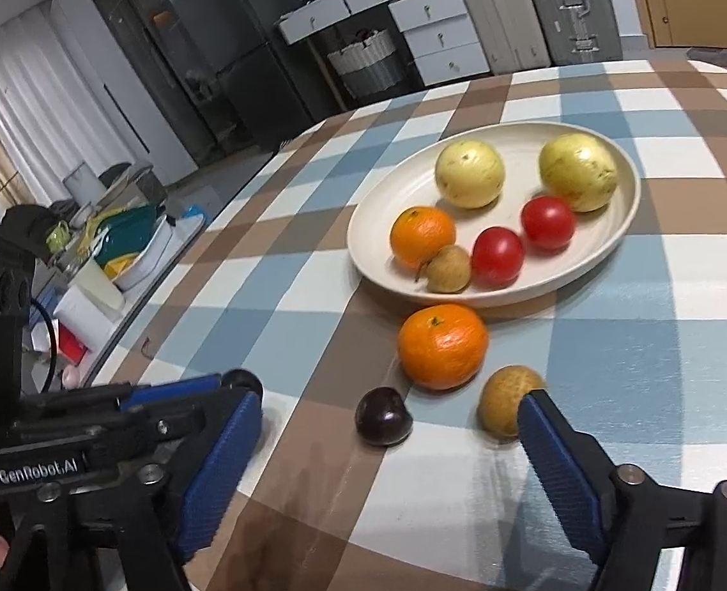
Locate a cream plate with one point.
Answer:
[370, 261]

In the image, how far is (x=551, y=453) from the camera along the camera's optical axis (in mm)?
85

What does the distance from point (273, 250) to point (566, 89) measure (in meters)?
0.373

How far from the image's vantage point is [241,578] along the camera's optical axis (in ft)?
0.492

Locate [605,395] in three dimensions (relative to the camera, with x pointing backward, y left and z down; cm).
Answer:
(-14.1, -10.3, 4.3)

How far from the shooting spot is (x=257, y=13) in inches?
72.14

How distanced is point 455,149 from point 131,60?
3.555 metres

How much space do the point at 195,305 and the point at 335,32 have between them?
234.7cm

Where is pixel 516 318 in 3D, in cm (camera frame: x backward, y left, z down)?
(-19.1, -7.9, 1.2)

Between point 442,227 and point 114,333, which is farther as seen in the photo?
point 114,333

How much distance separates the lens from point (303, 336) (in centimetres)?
25.8

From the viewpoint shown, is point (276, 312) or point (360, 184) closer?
point (276, 312)

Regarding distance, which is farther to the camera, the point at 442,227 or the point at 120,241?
the point at 120,241

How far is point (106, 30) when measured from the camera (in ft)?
7.399

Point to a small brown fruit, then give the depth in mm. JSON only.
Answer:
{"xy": [506, 400], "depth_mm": 138}

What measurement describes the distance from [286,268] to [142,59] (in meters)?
3.362

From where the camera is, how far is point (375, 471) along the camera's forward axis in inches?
6.58

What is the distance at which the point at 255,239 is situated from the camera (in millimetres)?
408

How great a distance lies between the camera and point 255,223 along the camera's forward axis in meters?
0.441
